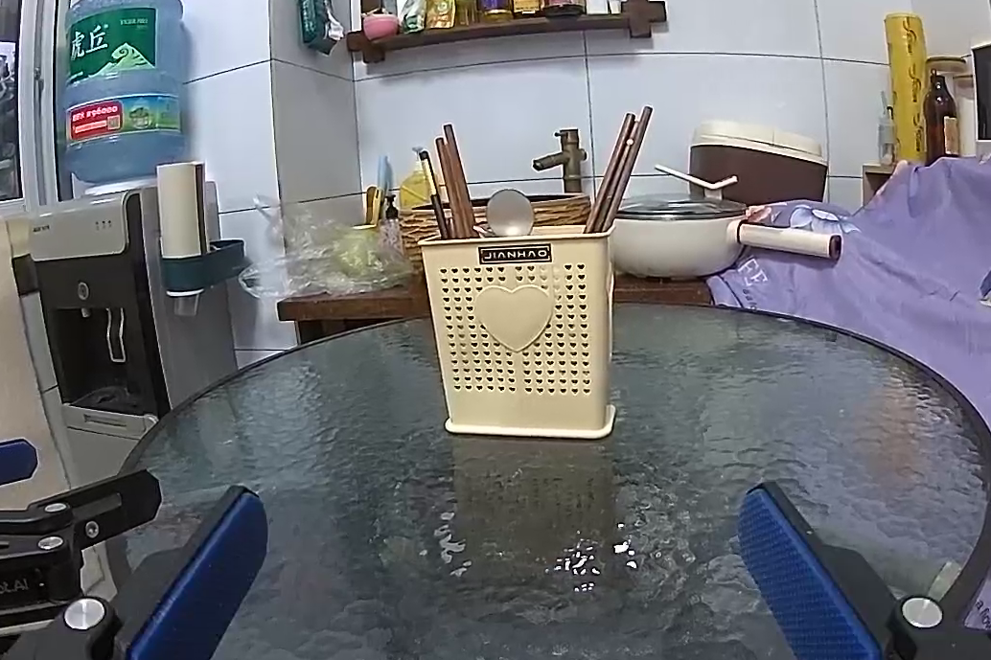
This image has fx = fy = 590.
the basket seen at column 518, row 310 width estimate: 0.13 m
